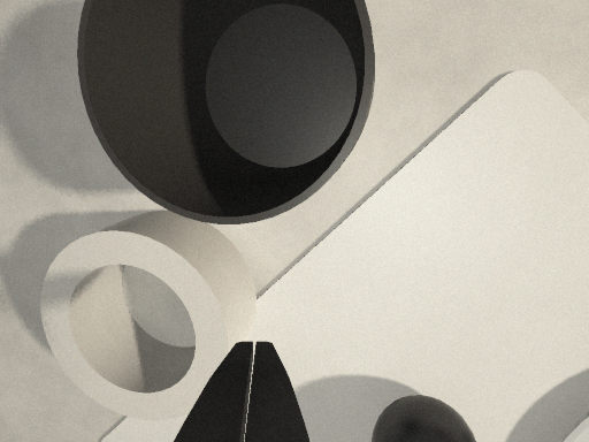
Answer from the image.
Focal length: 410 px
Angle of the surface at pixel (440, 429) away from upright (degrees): 25 degrees
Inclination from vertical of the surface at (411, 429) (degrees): 27 degrees
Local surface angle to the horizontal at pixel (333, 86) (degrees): 0 degrees
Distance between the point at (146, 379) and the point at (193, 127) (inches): 5.8 inches
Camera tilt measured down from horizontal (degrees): 71 degrees
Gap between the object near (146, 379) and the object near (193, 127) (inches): 1.4 inches
